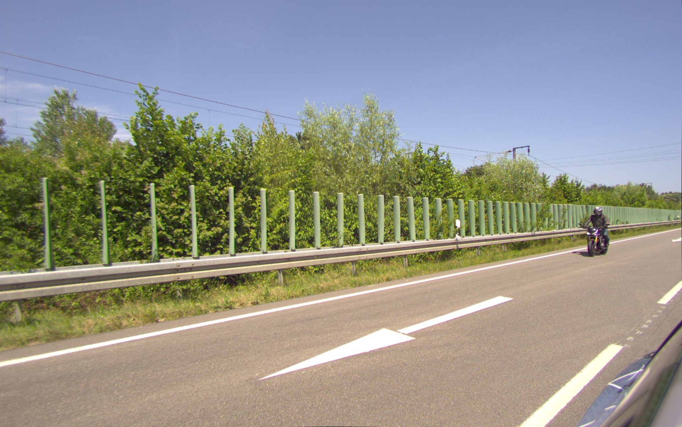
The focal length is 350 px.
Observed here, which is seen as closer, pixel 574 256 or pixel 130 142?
pixel 130 142

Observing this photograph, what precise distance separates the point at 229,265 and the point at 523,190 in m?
21.1

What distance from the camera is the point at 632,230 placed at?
1024 inches

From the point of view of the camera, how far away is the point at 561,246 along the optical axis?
14921 mm

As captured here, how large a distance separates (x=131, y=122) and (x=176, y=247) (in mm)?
2771

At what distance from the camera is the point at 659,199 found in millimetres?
50671

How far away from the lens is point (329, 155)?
14.9m

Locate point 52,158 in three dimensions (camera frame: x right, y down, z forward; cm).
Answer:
(-563, -96, 697)

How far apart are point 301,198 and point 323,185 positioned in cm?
212

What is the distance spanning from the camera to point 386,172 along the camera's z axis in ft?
42.9

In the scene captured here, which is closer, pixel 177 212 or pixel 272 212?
pixel 177 212

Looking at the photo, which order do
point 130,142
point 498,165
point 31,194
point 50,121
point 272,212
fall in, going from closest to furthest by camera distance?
point 31,194, point 130,142, point 272,212, point 498,165, point 50,121

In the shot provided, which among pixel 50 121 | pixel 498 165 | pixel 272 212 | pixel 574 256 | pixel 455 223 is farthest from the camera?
pixel 50 121

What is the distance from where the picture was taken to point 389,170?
1345 cm

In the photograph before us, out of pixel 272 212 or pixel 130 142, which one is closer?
pixel 130 142

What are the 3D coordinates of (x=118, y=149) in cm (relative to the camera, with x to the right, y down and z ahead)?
(-476, -126, 768)

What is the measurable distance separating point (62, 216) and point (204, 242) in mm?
2602

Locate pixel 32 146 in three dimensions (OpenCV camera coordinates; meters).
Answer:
(-5.99, -1.18, 6.94)

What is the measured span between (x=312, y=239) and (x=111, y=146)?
18.1 ft

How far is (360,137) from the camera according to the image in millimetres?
12414

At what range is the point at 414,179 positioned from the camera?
13.9 meters

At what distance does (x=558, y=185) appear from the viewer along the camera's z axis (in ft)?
87.1

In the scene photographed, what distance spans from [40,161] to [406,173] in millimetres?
10983
